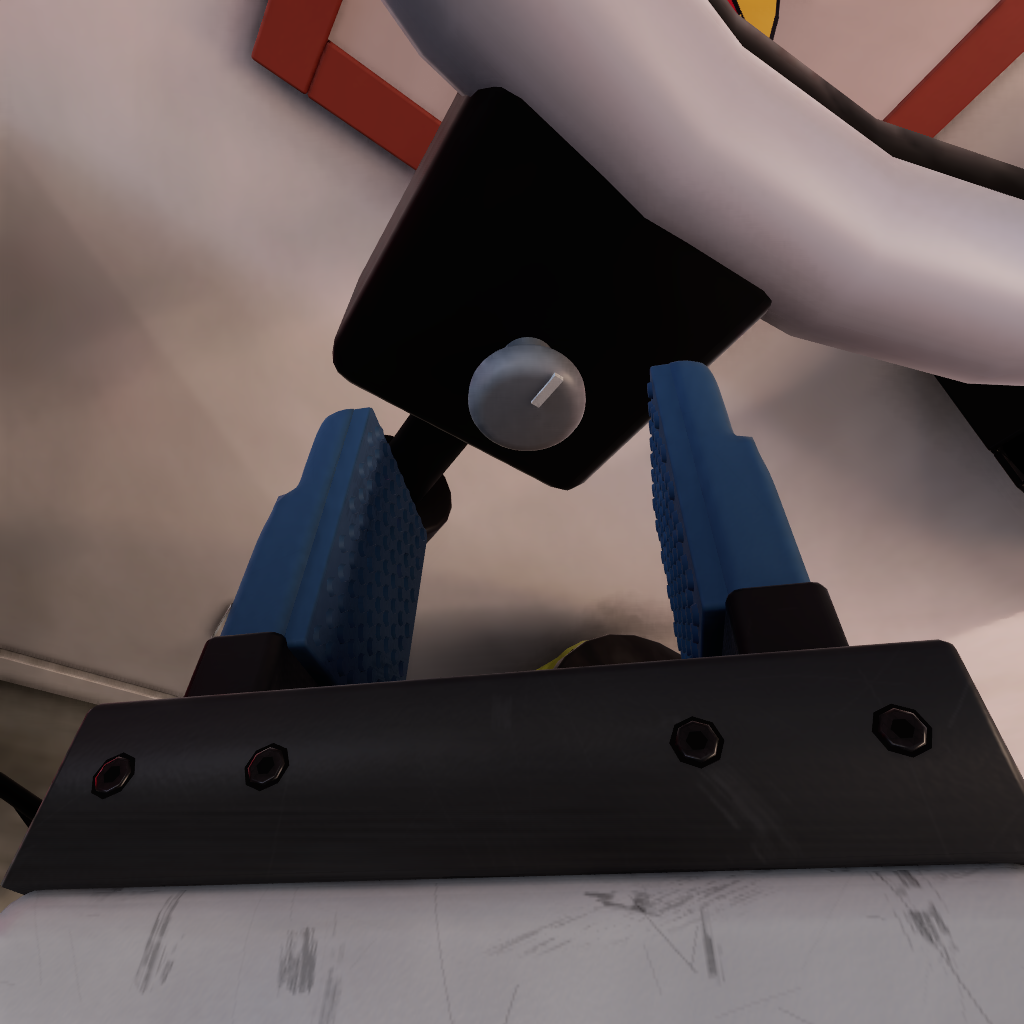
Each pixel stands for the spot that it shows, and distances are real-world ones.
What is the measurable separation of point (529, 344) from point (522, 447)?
2.4 centimetres

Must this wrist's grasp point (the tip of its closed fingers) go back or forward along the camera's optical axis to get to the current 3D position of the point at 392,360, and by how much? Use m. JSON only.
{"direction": "forward", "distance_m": 0.025}

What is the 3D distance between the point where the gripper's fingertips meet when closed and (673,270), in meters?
0.052

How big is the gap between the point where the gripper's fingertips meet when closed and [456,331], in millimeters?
40

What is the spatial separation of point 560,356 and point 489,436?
0.024 meters

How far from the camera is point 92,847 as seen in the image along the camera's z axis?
6.4 centimetres

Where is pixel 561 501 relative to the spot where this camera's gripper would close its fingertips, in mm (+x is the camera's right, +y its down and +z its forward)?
(43, 1, 457)

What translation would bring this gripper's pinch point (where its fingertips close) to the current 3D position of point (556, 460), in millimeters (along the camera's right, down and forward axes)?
(10, -4, 46)

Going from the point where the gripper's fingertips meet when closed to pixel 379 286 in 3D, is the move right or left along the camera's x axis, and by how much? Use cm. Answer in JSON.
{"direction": "left", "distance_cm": 3.2}

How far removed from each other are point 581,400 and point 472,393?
0.024 metres

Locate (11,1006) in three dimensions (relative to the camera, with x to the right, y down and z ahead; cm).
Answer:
(-4.3, 4.2, 5.5)

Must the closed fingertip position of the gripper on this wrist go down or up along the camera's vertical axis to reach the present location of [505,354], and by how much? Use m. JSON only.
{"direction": "up", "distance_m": 0.022}

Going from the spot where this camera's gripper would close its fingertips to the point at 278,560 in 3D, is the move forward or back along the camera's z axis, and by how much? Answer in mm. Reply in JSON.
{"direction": "back", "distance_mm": 35}

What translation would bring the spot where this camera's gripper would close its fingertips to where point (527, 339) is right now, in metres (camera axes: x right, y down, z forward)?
(0.001, -0.030, 0.018)

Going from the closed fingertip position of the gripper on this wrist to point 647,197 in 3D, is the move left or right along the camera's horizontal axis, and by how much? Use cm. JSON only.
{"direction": "right", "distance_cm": 2.4}

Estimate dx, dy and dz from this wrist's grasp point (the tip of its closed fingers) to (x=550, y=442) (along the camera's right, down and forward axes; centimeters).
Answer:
(0.6, -0.5, 1.5)

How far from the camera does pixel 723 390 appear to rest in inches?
19.47

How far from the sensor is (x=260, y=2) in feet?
1.072

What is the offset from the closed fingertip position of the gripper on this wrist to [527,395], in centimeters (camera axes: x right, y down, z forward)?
(0.1, -1.4, 0.6)

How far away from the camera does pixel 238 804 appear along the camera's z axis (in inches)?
2.53
